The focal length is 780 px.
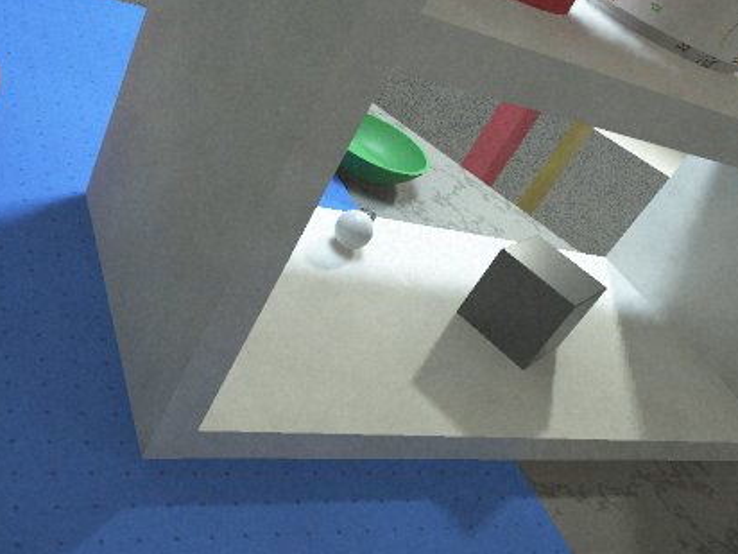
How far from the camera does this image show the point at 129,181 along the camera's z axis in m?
0.345

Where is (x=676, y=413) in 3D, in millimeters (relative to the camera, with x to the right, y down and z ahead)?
(175, 78, 491)

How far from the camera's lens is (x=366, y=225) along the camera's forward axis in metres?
0.448

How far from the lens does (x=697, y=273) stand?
22.67 inches

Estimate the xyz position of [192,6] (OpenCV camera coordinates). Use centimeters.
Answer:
(-7.1, -10.9, 30.3)

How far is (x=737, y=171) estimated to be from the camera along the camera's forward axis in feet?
1.839

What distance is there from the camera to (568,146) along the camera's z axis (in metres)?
2.704

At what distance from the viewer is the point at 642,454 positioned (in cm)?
46.1

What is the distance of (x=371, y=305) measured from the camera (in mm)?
424

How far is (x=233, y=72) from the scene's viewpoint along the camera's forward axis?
0.863ft

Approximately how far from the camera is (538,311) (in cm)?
43.3

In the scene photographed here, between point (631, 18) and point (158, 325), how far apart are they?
0.243 meters

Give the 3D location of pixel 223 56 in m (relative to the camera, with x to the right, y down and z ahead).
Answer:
(-0.053, -0.079, 0.272)
